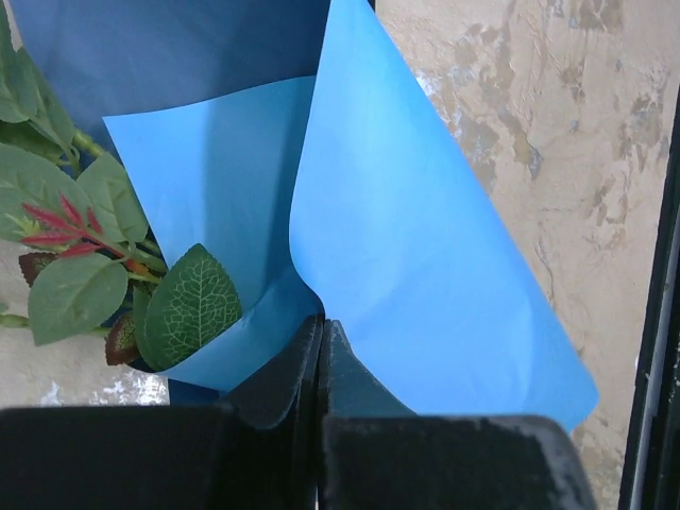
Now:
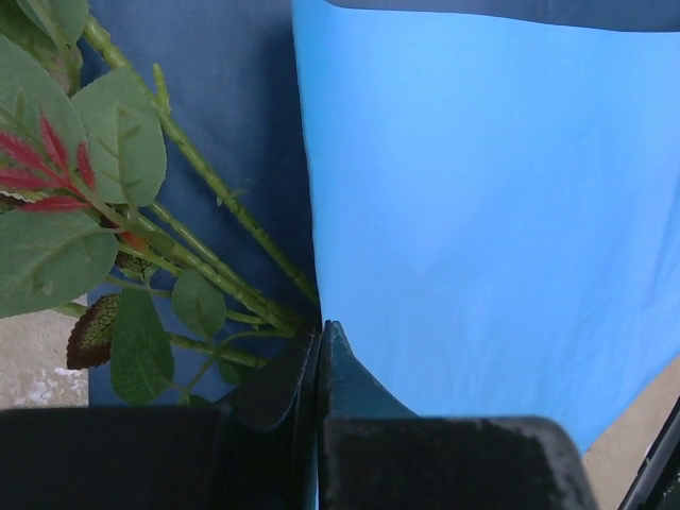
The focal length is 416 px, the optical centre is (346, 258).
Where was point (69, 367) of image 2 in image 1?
[109, 364]
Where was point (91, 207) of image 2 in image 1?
[104, 247]
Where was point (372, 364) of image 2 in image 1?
[352, 335]
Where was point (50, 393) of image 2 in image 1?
hidden
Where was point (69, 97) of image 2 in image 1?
[75, 180]
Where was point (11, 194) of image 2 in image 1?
[49, 252]
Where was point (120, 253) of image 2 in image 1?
[130, 280]
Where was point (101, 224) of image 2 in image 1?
[112, 258]
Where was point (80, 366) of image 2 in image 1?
[116, 363]
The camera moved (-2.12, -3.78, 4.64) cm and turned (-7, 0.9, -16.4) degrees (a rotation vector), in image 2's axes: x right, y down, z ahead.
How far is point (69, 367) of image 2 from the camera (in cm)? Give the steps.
Same point in image 1: (109, 364)
Lens distortion: small
Without the rotation = (109, 364) rotated by (7, -0.9, 16.4) degrees = (90, 242)
Disparity in y = 242 - 367 = -125 px
Pixels from centre = 242 - 258 = -16 px
Depth = (focal length * move down - pixels from centre * move ahead) / disparity = (416 * (-3.78) - (-16) * 4.64) / (-125) = (-1572.48 - (-74.24)) / (-125) = -1498.24 / (-125) = 12.0 cm
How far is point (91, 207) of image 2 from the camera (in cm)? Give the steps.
Same point in image 1: (104, 247)
Lens distortion: small
Without the rotation = (104, 247) rotated by (7, -0.9, 16.4) degrees = (111, 125)
Disparity in y = 125 - 207 = -82 px
Pixels from centre = 125 - 258 = -133 px
Depth = (focal length * move down - pixels from centre * move ahead) / disparity = (416 * (-3.78) - (-133) * 4.64) / (-82) = (-1572.48 - (-617.12)) / (-82) = -955.36 / (-82) = 11.7 cm
